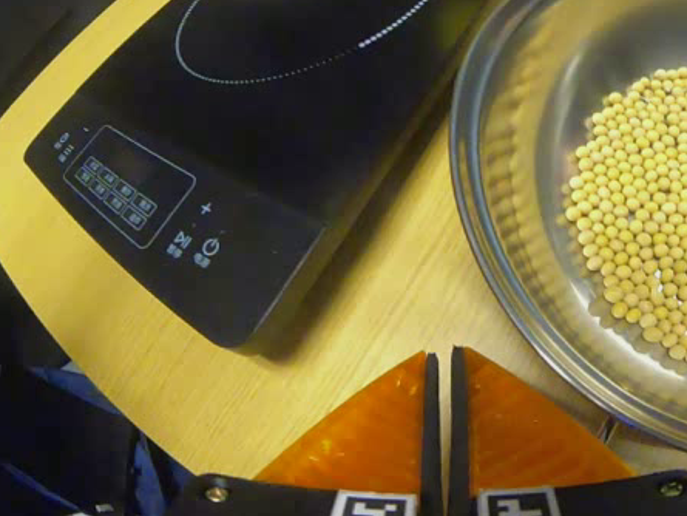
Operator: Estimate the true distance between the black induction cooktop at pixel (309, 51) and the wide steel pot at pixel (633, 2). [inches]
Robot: 7.1
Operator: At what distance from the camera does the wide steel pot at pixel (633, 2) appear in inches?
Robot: 7.3
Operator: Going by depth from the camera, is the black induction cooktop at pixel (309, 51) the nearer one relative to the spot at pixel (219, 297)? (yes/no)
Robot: no
